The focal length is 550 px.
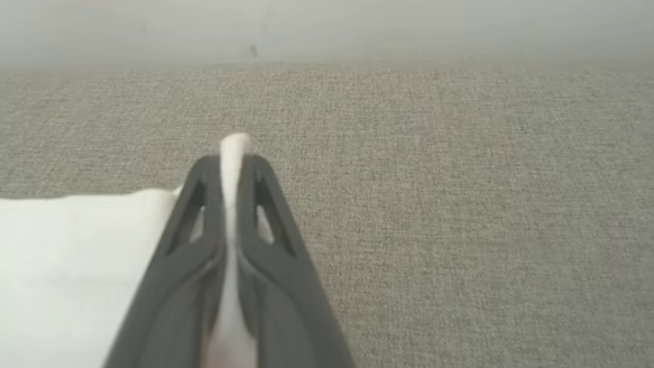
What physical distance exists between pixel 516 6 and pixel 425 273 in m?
0.263

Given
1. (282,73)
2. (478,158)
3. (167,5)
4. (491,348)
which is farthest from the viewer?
(167,5)

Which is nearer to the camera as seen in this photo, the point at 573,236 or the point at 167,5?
the point at 573,236

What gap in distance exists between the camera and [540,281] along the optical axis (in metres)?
0.177

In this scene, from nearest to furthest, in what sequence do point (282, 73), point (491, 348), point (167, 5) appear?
point (491, 348) < point (282, 73) < point (167, 5)

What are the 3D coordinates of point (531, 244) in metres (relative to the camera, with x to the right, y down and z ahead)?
(0.063, 0.018, 0.186)

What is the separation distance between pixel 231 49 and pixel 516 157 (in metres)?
0.268

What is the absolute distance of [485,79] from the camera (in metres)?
0.246

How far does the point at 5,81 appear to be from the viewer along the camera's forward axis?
266mm

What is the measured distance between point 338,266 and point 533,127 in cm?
9.9

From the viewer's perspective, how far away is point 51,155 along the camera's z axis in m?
0.216

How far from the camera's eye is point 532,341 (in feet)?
0.542

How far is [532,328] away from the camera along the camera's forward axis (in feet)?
0.551

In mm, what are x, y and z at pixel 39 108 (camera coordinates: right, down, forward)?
(-135, -34, 242)

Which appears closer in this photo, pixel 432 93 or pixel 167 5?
pixel 432 93

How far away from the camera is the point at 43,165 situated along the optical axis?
212 mm

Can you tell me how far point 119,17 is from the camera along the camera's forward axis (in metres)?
0.400

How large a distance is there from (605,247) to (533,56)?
0.254 meters

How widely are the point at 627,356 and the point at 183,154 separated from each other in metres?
0.155

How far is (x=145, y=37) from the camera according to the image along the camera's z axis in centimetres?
41.4

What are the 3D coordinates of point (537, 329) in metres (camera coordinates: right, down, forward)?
(0.057, 0.039, 0.167)

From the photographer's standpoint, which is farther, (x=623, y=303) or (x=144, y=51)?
(x=144, y=51)

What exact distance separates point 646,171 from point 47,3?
39.9 centimetres
